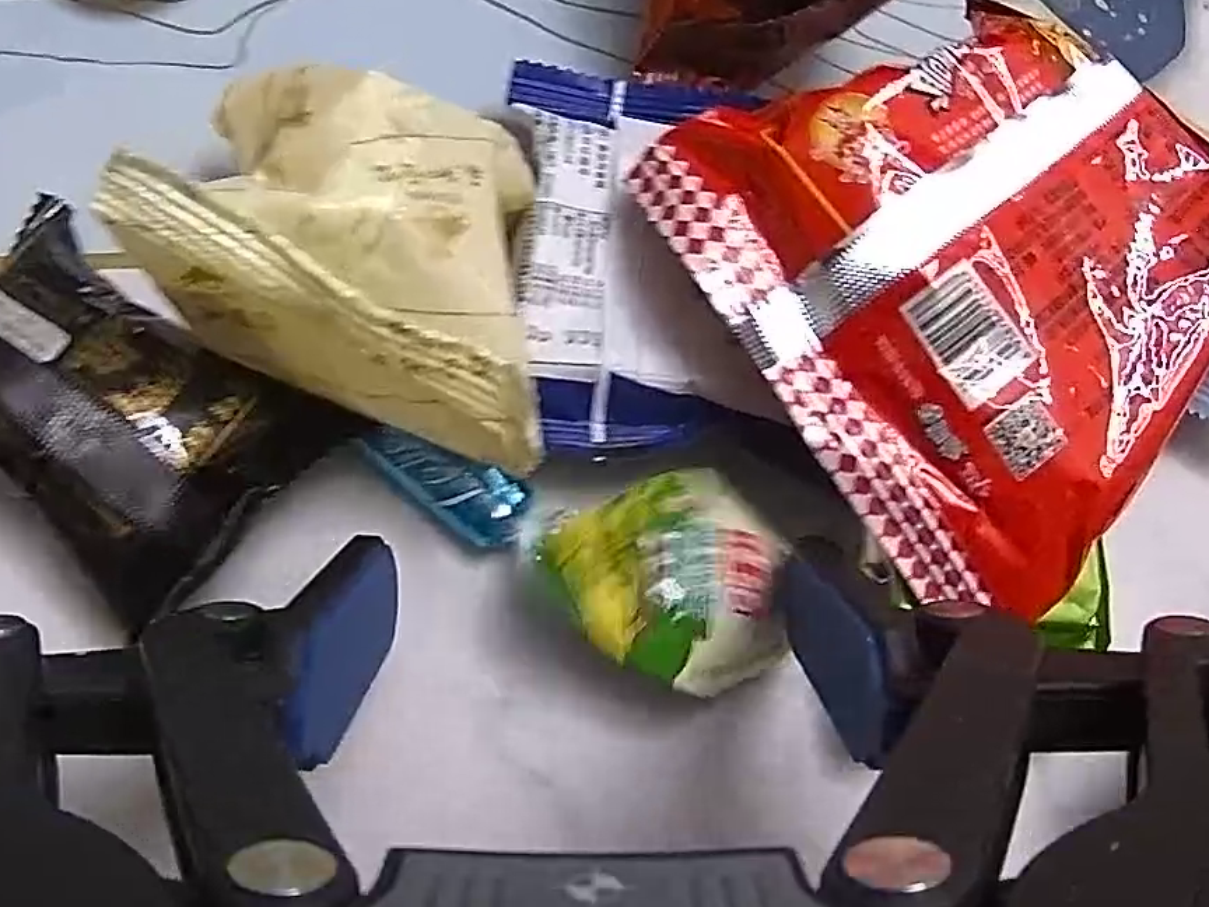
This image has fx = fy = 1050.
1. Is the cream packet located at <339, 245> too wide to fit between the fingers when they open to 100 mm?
No
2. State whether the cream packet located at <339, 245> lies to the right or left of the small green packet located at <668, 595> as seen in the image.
Left
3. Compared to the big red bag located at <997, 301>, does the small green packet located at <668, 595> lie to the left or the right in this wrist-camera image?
Left
